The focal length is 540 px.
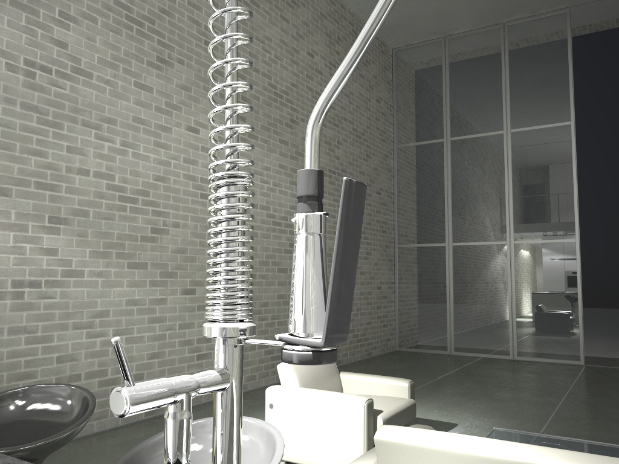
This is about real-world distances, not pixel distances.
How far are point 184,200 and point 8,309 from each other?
2.10m

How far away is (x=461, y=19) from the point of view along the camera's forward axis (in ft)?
31.4

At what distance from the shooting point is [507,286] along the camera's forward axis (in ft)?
30.5

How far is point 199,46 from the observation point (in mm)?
5963

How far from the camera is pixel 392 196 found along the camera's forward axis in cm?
1051

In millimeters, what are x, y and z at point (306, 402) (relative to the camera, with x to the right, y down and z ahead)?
(-19, 1208, 3791)

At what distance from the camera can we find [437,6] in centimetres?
915

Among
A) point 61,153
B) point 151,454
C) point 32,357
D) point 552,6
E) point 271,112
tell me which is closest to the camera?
point 151,454

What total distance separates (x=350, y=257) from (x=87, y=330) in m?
4.77

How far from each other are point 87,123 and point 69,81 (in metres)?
0.37

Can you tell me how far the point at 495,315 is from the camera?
9.37 metres

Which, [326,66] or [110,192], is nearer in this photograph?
[110,192]

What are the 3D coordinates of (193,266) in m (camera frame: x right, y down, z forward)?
(-1.24, 0.37, 5.73)

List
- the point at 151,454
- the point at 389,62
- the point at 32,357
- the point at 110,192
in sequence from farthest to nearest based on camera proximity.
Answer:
the point at 389,62
the point at 110,192
the point at 32,357
the point at 151,454

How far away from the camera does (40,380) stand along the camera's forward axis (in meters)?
4.24

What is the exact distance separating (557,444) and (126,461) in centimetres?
309

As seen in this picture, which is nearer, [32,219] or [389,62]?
[32,219]

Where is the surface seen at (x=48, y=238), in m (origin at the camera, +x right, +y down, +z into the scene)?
(-2.12, 0.06, 4.34)

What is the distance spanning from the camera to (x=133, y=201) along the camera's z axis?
509 cm

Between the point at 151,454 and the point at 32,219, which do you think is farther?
the point at 32,219

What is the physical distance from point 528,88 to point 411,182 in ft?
8.57

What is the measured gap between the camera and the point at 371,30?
0.33m

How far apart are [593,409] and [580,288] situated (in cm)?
351
